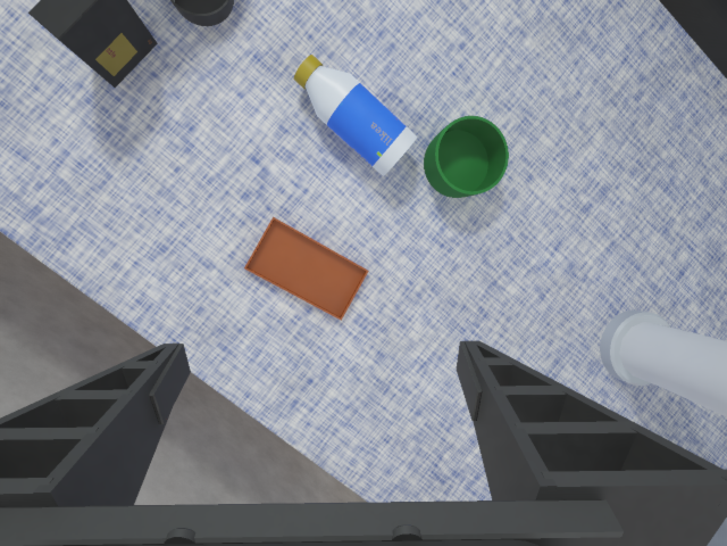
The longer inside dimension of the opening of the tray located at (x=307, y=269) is 11.2 cm.
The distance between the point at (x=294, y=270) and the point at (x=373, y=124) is 16.9 cm.
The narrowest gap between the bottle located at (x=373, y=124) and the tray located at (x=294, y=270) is 9.4 cm.
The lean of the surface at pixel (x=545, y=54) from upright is 90 degrees.
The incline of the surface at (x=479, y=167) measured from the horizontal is 0 degrees.
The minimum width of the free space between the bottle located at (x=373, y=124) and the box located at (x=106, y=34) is 13.8 cm.
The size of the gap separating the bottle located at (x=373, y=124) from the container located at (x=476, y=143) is 1.9 cm.
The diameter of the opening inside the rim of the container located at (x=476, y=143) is 7.3 cm.
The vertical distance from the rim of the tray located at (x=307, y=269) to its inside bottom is 0.8 cm.
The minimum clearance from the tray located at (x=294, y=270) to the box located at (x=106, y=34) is 19.6 cm.
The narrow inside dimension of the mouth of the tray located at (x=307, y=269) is 5.8 cm.
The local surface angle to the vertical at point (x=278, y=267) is 90 degrees.
